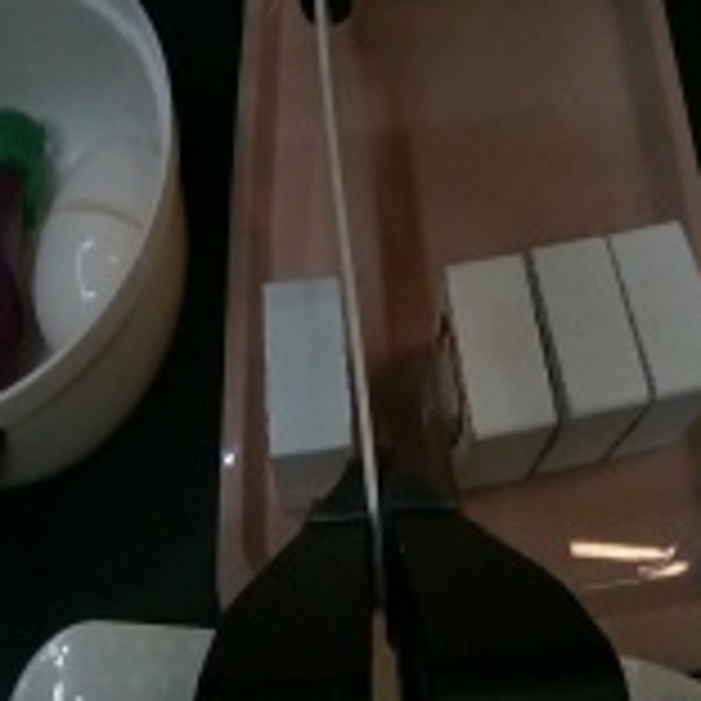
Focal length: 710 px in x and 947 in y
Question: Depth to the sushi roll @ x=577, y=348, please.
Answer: ~179 millimetres

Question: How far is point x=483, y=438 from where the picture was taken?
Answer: ~174 millimetres

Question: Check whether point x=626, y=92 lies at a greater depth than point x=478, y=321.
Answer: yes

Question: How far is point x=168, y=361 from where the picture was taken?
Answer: ~214 millimetres

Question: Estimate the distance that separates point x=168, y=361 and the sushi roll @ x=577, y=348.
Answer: ~118 millimetres

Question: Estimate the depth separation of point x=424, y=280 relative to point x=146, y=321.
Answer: ~43 millimetres

